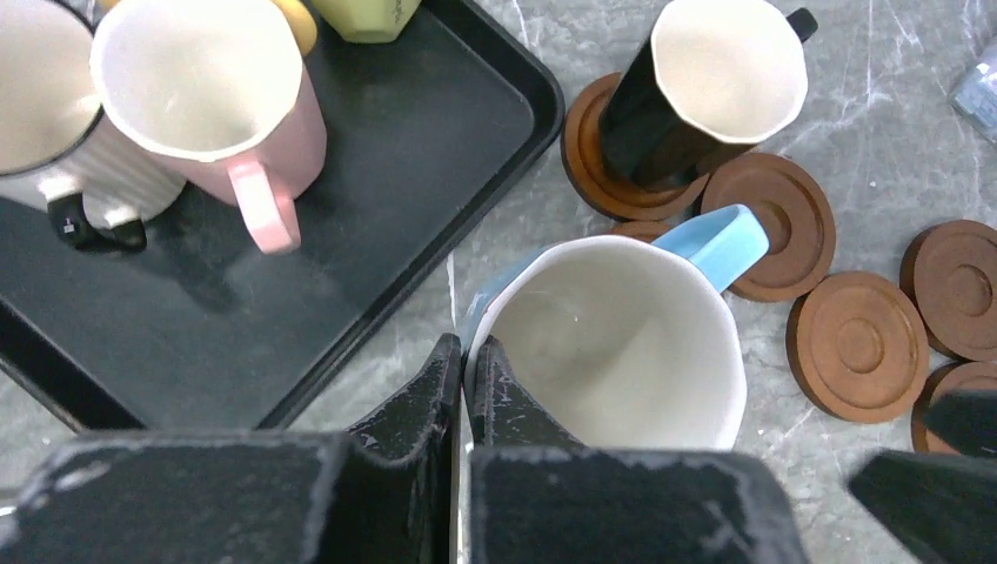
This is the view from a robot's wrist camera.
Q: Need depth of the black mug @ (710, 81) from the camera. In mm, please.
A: Approximately 254 mm.
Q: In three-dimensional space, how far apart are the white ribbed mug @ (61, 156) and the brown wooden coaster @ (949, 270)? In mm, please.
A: They're about 562 mm apart.
